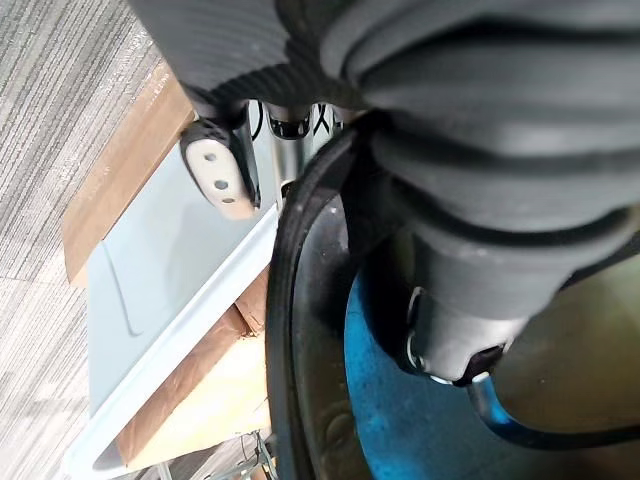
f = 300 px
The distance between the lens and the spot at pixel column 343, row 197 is 88 millimeters.
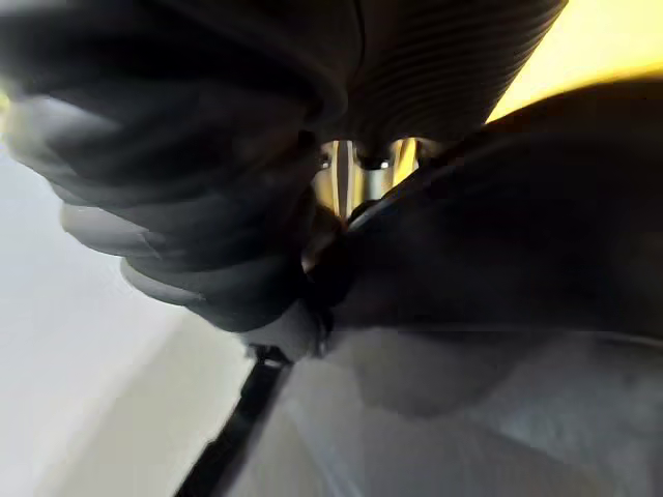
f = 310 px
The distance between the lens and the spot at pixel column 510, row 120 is 97 millimeters.
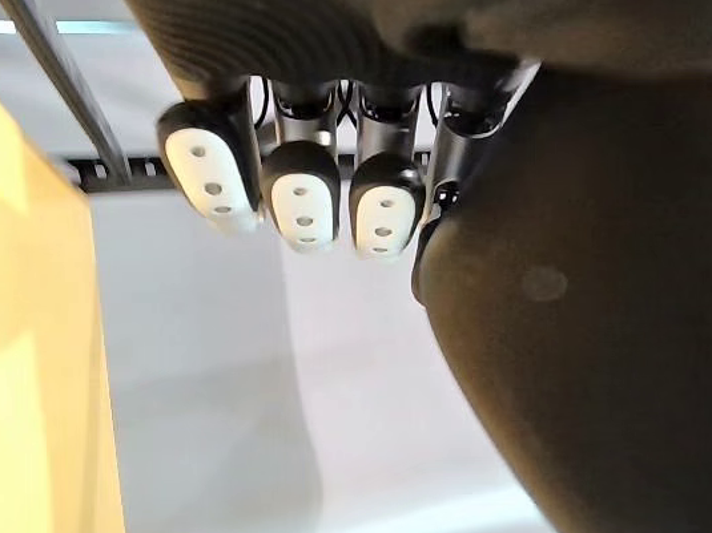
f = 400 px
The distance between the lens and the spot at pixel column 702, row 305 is 51 millimeters.
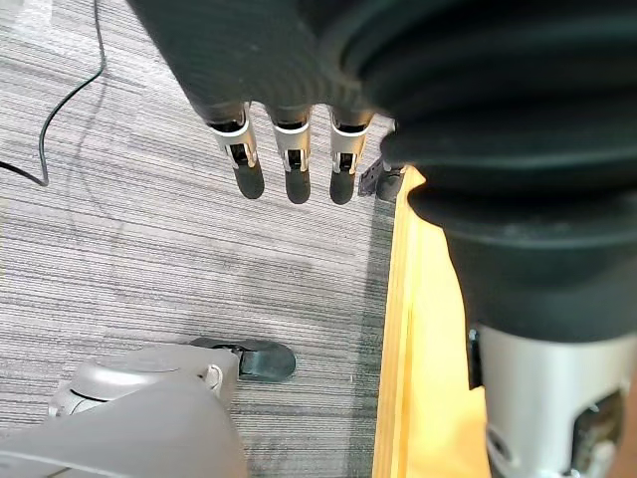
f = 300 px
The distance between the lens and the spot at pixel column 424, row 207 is 62 millimeters.
